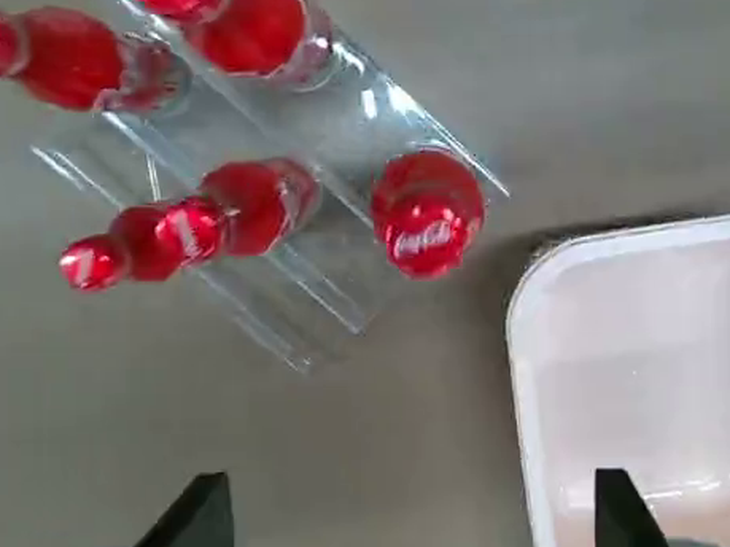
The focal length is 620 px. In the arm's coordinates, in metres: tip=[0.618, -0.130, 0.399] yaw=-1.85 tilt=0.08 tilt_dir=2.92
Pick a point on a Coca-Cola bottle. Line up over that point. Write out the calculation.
Coca-Cola bottle: at (232, 0)
Going straight down, the gripper lands at: (441, 234)
Offset right in the image ≈ -0.066 m
Offset up in the image ≈ 0.131 m
Image right, in the arm's axes = (cos(yaw), sin(yaw)) = (cos(-1.85), sin(-1.85)) = (-0.276, -0.961)
Image up, in the arm's axes = (-sin(yaw), cos(yaw)) = (0.961, -0.276)
Move = offset right · image right + offset up · image up = -0.066 · (-0.276, -0.961) + 0.131 · (0.961, -0.276) = (0.144, 0.027) m
New position = tip + move = (0.618, -0.130) + (0.144, 0.027) = (0.762, -0.103) m
Distance to move = √(0.144² + 0.027²) = 0.147 m
Already lined up (within 0.02 m)? 0.147 ≥ 0.02, so no
